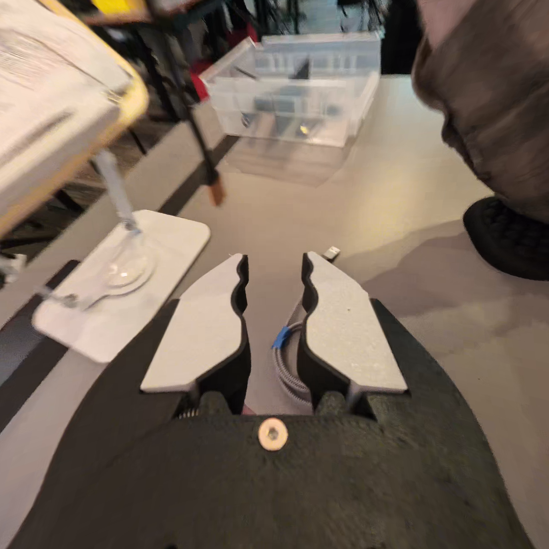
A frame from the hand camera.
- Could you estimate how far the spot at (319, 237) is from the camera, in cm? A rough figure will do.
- I'd say 33 centimeters.
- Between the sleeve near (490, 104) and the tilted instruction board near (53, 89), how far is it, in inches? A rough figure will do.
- That's roughly 14 inches.
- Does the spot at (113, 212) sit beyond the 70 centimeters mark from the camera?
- no
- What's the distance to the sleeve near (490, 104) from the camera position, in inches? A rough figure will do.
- The depth is 7 inches.
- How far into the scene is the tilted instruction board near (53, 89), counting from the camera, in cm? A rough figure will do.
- 19 centimeters or so.
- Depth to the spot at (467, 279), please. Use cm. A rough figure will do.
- Maybe 27 centimeters.
